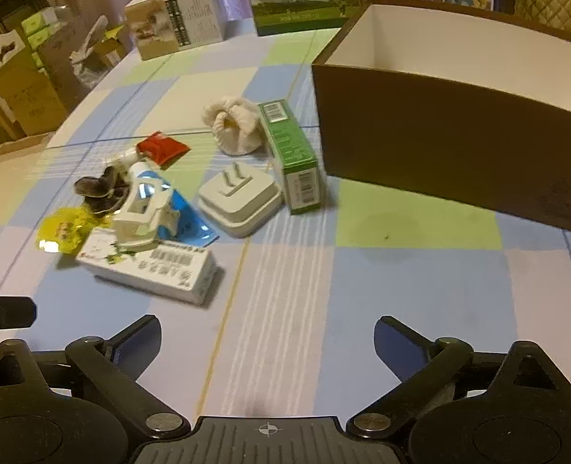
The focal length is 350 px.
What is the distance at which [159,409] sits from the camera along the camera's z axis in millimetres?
60

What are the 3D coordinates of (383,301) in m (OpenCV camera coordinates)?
(0.073, 0.052, 0.254)

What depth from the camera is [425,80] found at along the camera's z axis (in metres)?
0.230

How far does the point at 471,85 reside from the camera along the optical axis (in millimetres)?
215

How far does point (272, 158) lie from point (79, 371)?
0.941ft

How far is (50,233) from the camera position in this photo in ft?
1.017

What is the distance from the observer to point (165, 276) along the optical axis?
263mm

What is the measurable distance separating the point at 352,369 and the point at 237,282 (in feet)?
0.378

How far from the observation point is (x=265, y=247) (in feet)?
0.995

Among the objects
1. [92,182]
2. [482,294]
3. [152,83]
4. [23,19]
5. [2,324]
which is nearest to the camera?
[2,324]

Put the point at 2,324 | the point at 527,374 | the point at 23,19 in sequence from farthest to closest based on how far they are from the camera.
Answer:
the point at 23,19 → the point at 2,324 → the point at 527,374

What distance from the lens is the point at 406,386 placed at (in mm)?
69

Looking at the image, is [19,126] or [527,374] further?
[19,126]

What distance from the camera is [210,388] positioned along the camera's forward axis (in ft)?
0.750

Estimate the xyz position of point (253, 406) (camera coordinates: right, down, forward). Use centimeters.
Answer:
(-2.1, 11.7, 21.7)

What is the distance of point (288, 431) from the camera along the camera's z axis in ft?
0.183

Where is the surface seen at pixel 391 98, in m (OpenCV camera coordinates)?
(0.083, -0.103, 0.254)

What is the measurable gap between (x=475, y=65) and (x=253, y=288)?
415 millimetres

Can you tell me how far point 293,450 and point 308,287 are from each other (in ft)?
0.730

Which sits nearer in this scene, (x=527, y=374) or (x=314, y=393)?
(x=527, y=374)

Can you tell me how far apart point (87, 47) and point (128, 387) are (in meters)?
1.382

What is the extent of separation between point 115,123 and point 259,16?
0.339 m
